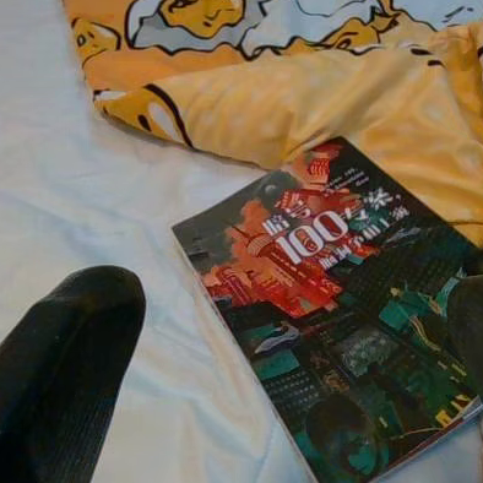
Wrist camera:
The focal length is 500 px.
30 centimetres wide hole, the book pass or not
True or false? true
